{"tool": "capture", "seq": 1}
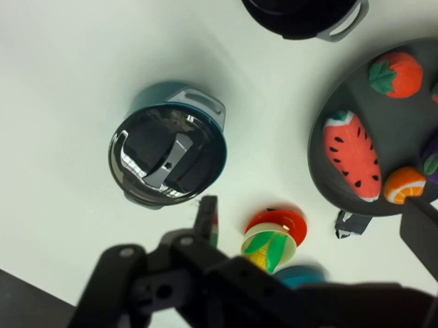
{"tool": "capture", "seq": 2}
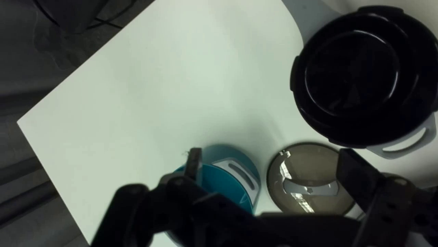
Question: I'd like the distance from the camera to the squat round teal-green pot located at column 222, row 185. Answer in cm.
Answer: Around 28.5 cm.

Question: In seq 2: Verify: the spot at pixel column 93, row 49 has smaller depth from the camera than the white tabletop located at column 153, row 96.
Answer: No.

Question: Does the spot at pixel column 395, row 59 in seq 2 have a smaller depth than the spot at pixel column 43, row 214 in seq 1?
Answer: Yes.

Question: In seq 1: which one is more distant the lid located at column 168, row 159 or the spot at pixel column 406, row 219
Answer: The lid located at column 168, row 159.

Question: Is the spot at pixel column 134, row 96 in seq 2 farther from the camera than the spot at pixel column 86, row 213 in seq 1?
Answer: No.

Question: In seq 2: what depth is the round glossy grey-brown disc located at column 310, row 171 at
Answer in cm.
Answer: Around 33.9 cm.

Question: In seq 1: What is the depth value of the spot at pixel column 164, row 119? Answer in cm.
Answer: Around 33.6 cm.

